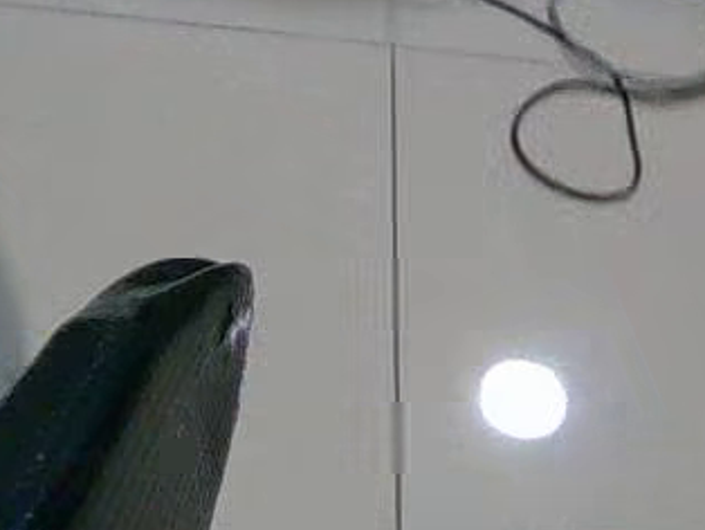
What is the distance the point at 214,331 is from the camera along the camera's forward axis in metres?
0.092

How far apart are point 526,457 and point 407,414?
4.09 inches

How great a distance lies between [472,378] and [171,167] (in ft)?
1.106

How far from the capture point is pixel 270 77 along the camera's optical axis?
0.934m

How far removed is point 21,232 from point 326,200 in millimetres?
260

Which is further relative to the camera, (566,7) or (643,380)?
(566,7)

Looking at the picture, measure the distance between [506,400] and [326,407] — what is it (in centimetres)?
15.1

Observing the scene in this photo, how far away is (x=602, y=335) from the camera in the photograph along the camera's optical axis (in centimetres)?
81.2

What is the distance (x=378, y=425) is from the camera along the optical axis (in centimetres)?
75.4

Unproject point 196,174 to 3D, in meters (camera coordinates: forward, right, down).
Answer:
(0.867, -0.141, -0.084)

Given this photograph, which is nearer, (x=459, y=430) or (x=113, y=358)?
(x=113, y=358)

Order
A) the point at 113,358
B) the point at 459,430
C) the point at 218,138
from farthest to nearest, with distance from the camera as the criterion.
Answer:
the point at 218,138 > the point at 459,430 > the point at 113,358

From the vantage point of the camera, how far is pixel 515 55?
98.7cm

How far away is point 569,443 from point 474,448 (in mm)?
81

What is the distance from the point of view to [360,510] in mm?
716

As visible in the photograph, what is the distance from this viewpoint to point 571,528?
0.719 meters

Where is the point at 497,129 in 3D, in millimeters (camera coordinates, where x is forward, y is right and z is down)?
(926, 149, -139)

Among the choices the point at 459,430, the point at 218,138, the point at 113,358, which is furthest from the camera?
the point at 218,138

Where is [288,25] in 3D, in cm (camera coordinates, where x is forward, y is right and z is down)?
(97.5, -6.7, -25.3)

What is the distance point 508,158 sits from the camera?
2.980 feet

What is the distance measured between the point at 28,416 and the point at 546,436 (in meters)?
0.727

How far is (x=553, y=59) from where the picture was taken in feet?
3.244

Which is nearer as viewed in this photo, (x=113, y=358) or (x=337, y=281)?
(x=113, y=358)
